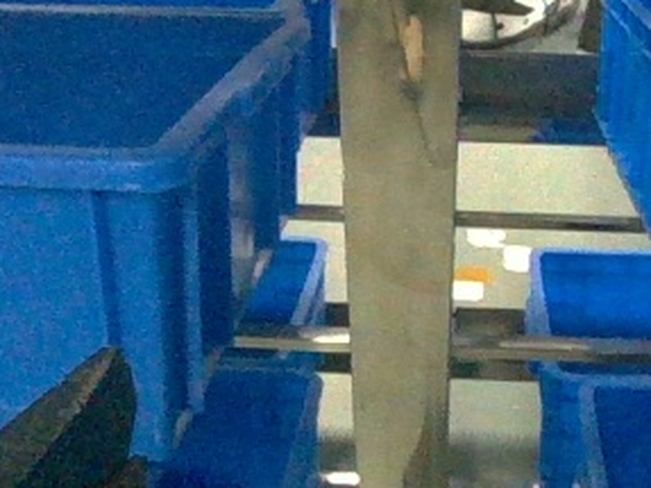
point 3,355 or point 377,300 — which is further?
point 3,355

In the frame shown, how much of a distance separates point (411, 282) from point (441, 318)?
0.020m

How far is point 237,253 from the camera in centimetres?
56.4

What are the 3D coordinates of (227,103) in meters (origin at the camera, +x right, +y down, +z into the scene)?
(-0.051, -0.075, 0.493)

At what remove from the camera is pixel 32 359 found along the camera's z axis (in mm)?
477

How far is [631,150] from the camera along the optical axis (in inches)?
28.70

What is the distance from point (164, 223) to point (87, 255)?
38 millimetres

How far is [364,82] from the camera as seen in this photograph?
0.278 m

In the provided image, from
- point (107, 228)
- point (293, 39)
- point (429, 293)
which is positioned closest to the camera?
point (429, 293)

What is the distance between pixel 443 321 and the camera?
1.085 ft

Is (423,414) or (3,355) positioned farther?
(3,355)

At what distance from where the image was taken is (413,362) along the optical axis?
0.345 meters

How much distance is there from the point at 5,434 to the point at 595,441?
840 mm

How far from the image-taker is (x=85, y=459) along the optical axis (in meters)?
0.092

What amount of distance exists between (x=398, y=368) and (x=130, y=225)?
155 millimetres

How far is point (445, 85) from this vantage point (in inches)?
10.80

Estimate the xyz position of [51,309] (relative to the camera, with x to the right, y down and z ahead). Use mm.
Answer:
(-129, 30, 462)

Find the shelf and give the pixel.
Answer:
[395,41]
